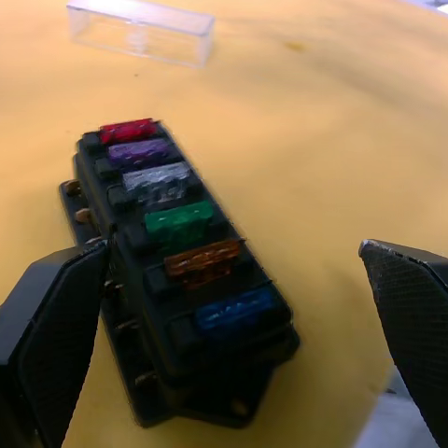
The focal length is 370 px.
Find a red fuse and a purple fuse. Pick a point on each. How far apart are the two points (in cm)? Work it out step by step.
Red fuse: at (139, 130), depth ≈ 14.0 cm
Purple fuse: at (139, 154), depth ≈ 12.8 cm
Offset in the image plane ≈ 1.2 cm
Depth offset = 14.0 − 12.8 = 1.2 cm
Distance = √(offset in the image plane² + depth offset²) = √(1.2² + 1.2²) = 1.7 cm
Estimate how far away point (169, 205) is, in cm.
11.7
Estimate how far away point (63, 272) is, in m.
0.075
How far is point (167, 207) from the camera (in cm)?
11.6
